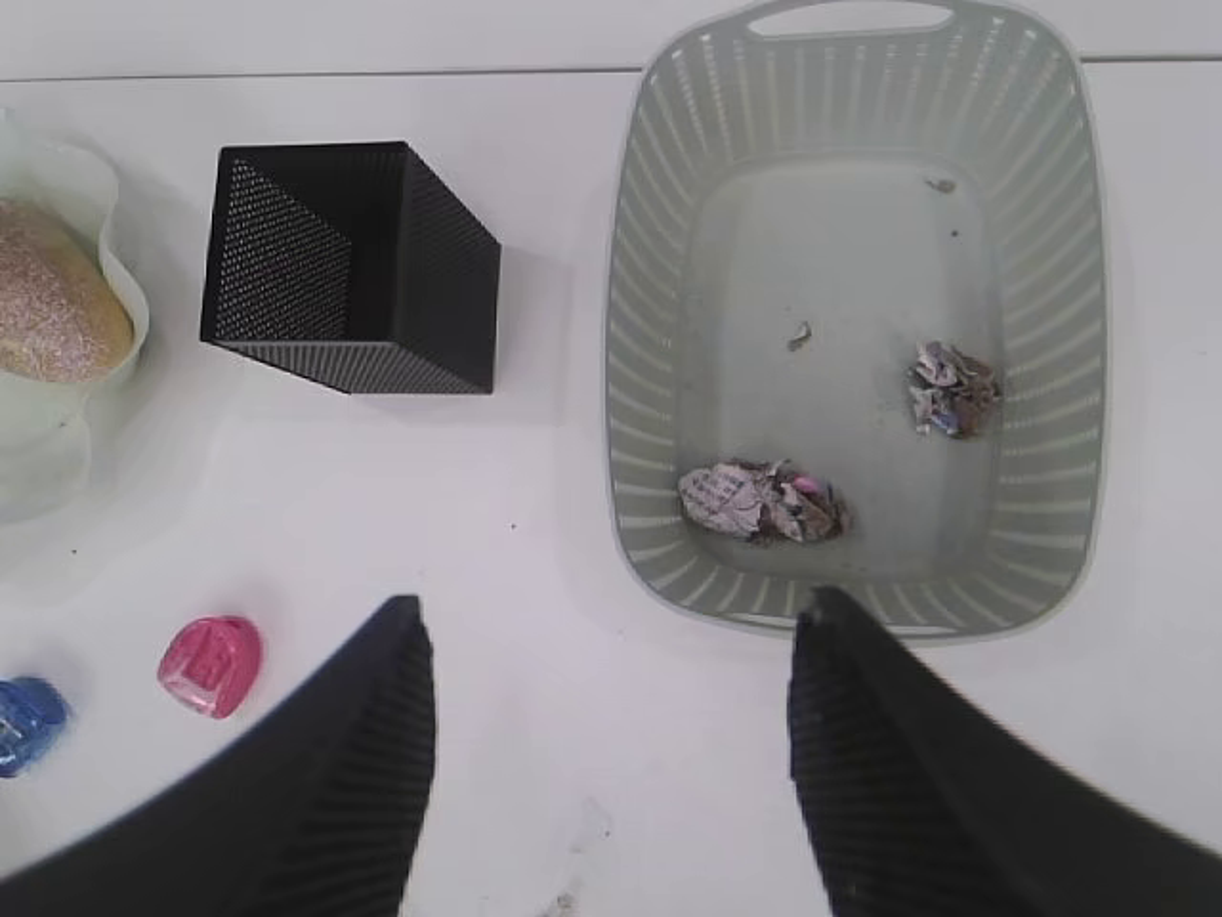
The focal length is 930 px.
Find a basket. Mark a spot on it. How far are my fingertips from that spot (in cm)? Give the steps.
Where the fingertips would meet: pixel (605, 618), depth ≈ 12.1 cm
Basket: pixel (650, 289), depth ≈ 36.9 cm
Forward = object depth − fingertip depth = 36.9 − 12.1 = 24.8 cm
Right of the fingertips ≈ 1.5 cm
Down from the fingertips ≈ -7.8 cm
Straight-line distance = √(forward² + right² + down²) = √(24.8² + 1.5² + (-7.8)²) = 26.0 cm
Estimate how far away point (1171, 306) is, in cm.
37.2
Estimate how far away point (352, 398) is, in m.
0.436
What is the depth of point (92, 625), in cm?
44.3
